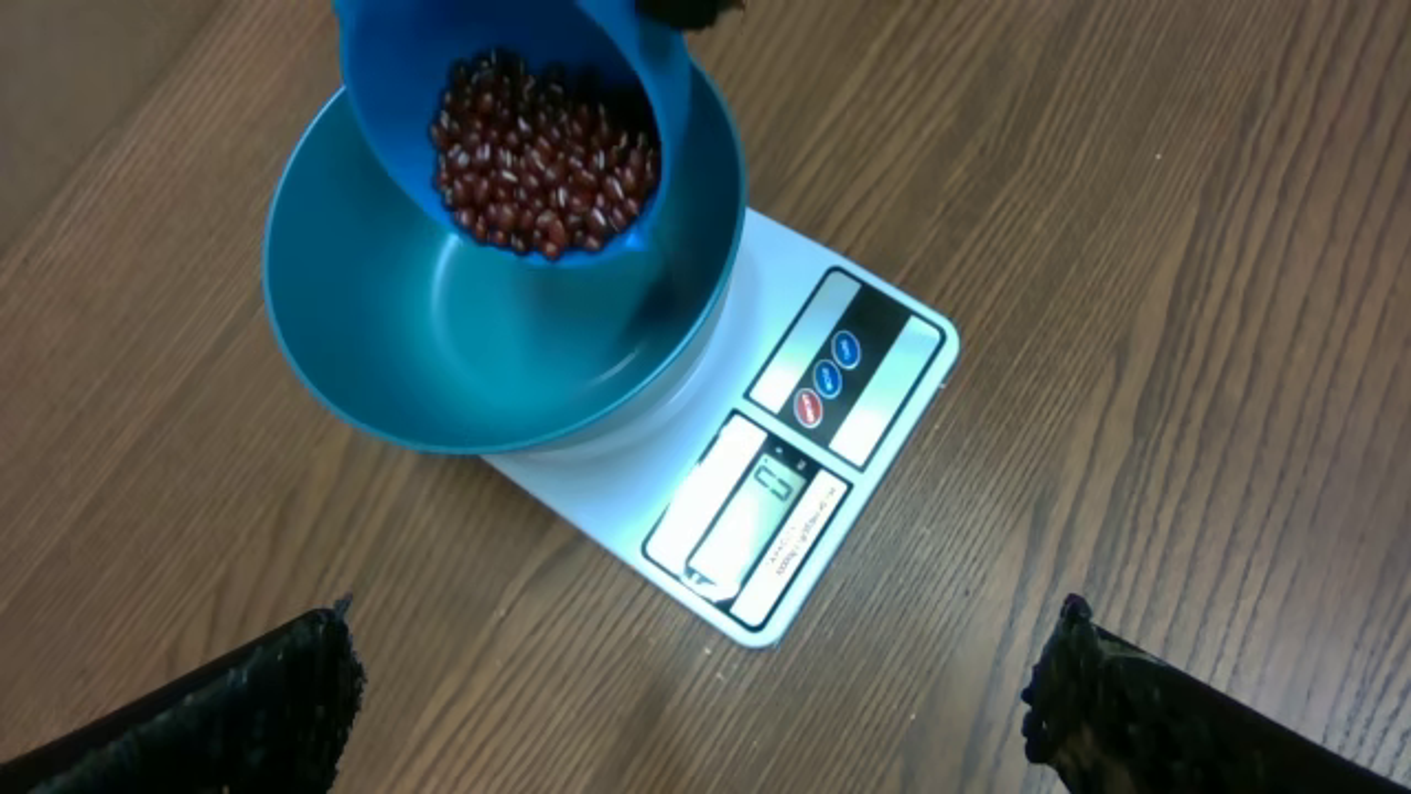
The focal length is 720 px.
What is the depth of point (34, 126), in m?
0.43
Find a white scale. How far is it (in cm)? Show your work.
Position in the image: (717, 484)
Endpoints: (624, 561), (842, 259)
Apparent size = sqrt((842 - 624)**2 + (561 - 259)**2) = 372 px
Real size ~ 15.0 cm
Depth = focal length * real size / apparent size = 720 * 15.0 / 372 = 29.0 cm
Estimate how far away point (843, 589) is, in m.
0.28
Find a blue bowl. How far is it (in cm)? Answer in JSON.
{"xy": [468, 351], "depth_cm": 29.2}
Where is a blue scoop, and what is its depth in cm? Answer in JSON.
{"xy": [404, 36], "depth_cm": 18.9}
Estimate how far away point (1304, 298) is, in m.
0.28
